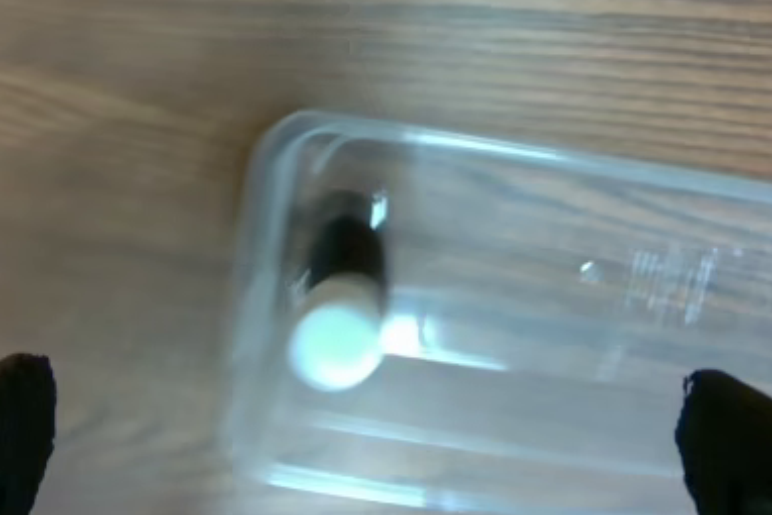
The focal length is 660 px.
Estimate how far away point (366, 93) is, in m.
0.307
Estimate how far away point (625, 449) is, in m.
0.341
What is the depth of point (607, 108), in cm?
31.2
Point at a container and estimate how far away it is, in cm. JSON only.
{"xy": [597, 273], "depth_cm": 32.5}
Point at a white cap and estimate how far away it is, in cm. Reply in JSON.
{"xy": [336, 352], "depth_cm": 20.7}
